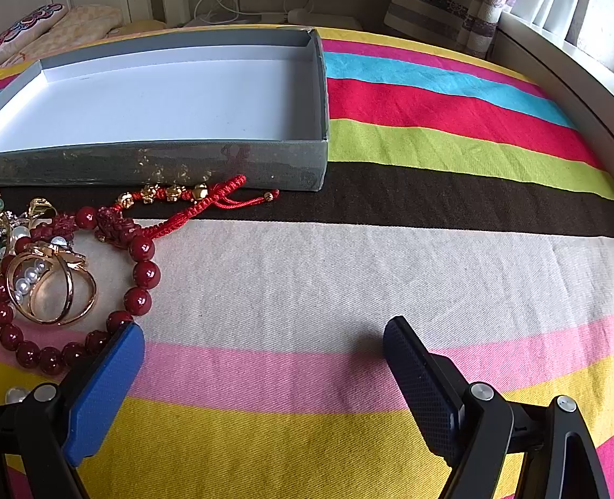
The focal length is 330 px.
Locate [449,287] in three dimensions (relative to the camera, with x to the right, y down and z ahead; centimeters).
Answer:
(6.5, 1.7, 13.9)

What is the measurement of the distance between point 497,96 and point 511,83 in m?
0.08

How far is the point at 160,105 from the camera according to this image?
0.664 feet

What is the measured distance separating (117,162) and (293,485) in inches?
6.37

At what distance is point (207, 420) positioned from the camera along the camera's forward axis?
9.9cm

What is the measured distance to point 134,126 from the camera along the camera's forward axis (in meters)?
0.19

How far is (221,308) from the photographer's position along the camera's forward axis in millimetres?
125

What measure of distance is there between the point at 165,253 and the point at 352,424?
104mm

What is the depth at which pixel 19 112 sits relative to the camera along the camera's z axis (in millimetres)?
203

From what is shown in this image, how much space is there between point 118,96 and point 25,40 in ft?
2.69

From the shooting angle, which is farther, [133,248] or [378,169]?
[378,169]

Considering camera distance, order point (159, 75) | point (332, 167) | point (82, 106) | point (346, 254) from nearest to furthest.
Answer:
point (346, 254) < point (332, 167) < point (82, 106) < point (159, 75)

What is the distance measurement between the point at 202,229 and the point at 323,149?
0.215ft

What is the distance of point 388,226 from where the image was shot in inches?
6.17

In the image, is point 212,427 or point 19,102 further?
point 19,102

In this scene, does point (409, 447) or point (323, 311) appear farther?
point (323, 311)

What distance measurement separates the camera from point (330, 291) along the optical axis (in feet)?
0.44

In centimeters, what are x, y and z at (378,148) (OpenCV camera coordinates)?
(4.4, -6.1, 19.1)

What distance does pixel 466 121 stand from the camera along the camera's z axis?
0.749 feet

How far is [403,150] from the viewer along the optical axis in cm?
19.3

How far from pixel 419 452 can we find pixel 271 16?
1.01 meters

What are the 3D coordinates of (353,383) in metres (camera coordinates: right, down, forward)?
(0.018, 0.049, 0.113)

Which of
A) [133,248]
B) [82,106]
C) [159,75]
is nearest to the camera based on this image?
[133,248]
